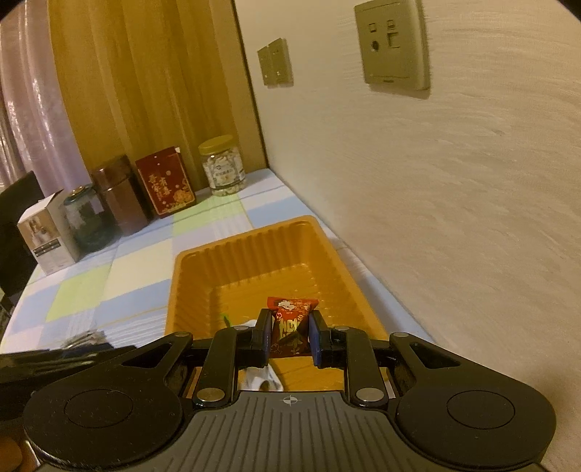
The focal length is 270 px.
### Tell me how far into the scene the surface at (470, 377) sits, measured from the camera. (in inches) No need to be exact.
About 2 inches.

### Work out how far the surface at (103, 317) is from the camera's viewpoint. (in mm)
About 400 millimeters.

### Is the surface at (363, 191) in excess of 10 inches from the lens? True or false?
True.

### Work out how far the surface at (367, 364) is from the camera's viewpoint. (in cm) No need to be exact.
About 7 centimeters.

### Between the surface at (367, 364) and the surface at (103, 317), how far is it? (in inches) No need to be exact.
About 19 inches.

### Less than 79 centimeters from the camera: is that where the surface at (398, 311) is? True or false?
True.

